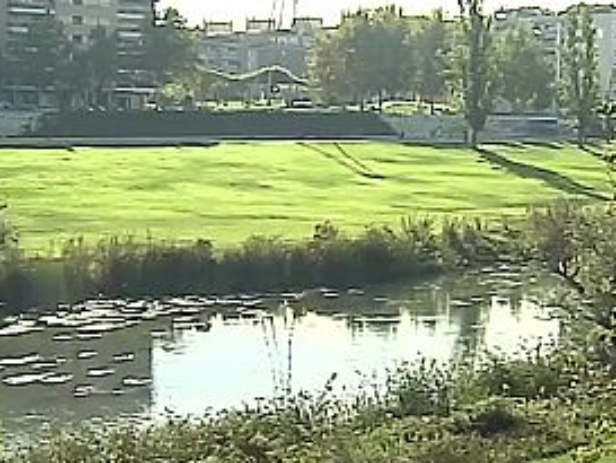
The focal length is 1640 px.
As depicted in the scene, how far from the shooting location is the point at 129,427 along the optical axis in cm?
2978

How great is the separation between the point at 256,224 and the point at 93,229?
22.0ft

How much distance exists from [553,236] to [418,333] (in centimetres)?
617

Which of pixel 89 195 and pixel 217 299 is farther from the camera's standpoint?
pixel 89 195

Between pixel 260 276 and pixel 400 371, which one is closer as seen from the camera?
pixel 400 371

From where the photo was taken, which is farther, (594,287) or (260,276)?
(260,276)

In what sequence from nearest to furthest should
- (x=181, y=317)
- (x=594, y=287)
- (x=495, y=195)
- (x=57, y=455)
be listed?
(x=57, y=455) < (x=594, y=287) < (x=181, y=317) < (x=495, y=195)

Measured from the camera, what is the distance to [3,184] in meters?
67.6

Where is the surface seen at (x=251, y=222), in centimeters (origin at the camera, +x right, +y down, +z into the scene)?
(-216, -34, 6257)

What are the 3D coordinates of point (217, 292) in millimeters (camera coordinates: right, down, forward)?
(-2902, 1957, 52678)

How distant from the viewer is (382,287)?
55.2 metres

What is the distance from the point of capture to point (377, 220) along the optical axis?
64.9m

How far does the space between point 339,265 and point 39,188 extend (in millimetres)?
16935

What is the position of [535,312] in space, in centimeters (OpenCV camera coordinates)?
(674, 240, 4868)

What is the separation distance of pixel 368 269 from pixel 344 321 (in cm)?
940

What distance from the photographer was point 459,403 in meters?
29.3

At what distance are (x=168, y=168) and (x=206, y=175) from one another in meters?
2.05

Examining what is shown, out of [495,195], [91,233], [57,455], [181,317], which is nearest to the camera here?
[57,455]

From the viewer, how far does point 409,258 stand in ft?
191

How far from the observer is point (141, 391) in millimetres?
36245

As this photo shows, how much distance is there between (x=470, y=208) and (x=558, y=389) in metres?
41.5

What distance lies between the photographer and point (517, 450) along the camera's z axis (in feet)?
85.9

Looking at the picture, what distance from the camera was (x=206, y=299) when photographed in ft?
170
